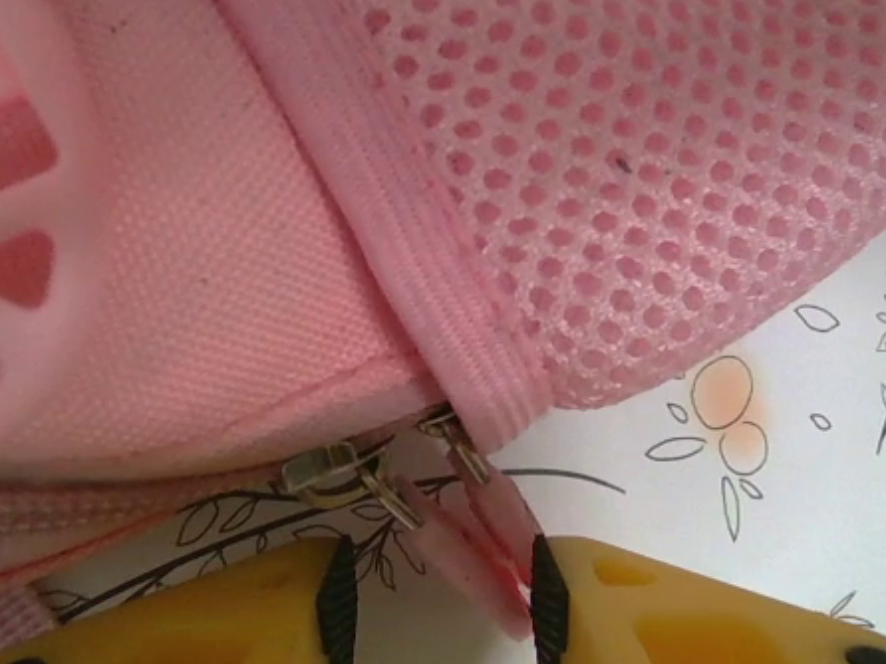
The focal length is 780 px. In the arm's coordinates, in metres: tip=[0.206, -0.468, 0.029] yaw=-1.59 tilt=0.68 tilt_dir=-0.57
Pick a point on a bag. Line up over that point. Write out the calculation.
Bag: at (330, 138)
Spot straight below the gripper: (428, 560)
Error right in the image ≈ -0.023 m
Error up in the image ≈ 0.043 m
Image right, in the arm's axes = (cos(yaw), sin(yaw)) = (cos(-1.59), sin(-1.59)) = (-0.019, -1.000)
Image up, in the arm's axes = (-sin(yaw), cos(yaw)) = (1.000, -0.019)
Move = error right × image right + error up × image up = -0.023 × (-0.019, -1.000) + 0.043 × (1.000, -0.019) = (0.043, 0.022) m
Target = tip + move = (0.206, -0.468) + (0.043, 0.022) = (0.249, -0.446) m
Distance to move = √(0.043² + 0.022²) = 0.048 m
Lined up before moving (within 0.02 m)? 0.048 ≥ 0.02, so no
